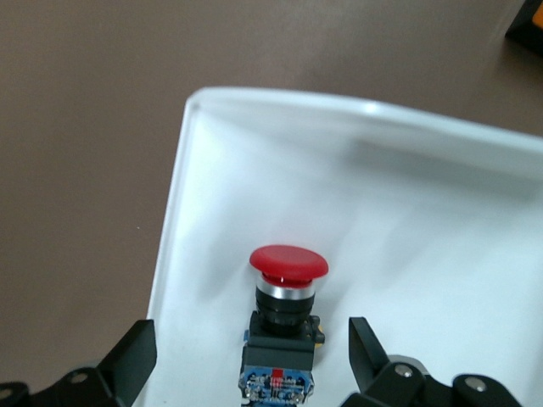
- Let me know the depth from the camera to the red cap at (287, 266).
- 19 centimetres
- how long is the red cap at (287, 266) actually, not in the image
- 5 centimetres
